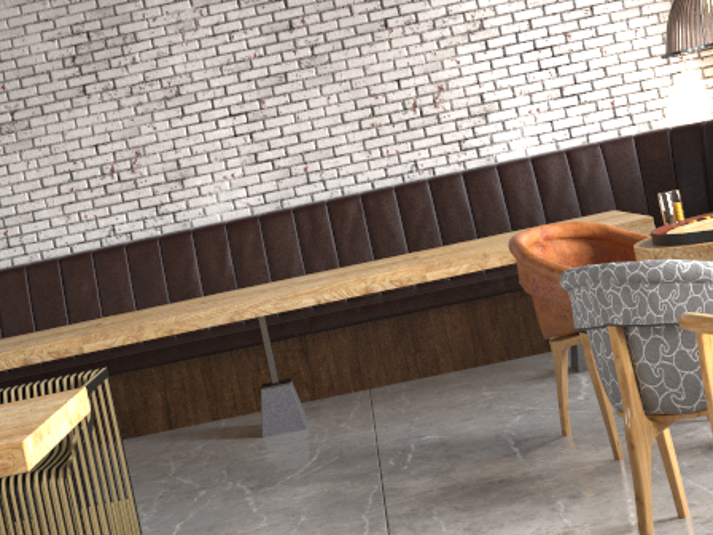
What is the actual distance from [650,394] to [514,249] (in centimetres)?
180

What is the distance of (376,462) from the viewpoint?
6.44 metres

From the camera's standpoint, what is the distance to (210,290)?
888 centimetres

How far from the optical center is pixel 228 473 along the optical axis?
6858 millimetres

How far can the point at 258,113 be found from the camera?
30.7 feet

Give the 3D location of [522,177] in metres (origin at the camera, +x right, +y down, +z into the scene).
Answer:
(1.04, -0.57, 8.91)

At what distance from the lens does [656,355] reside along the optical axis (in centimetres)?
407

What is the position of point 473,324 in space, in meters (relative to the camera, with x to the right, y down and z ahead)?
(0.69, 0.33, 8.47)

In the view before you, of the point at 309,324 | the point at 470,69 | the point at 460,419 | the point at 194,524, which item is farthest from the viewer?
the point at 470,69

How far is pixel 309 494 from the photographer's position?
6.08 metres

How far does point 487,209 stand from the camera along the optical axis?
29.2 feet

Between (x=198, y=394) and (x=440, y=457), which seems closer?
(x=440, y=457)

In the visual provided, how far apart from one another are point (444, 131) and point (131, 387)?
2679 millimetres

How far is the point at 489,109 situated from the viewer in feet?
30.7

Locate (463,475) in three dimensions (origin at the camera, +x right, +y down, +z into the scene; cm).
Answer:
(43, 84, 586)

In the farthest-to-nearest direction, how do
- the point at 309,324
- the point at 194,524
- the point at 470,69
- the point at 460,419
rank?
the point at 470,69 → the point at 309,324 → the point at 460,419 → the point at 194,524

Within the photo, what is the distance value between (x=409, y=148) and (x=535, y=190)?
95 cm

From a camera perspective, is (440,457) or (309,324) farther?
(309,324)

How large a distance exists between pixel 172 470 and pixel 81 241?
264cm

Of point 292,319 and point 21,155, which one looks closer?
point 292,319

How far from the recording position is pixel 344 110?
9.35 m

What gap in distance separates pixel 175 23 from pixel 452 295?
2.67 m

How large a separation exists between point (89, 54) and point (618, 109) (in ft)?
11.6
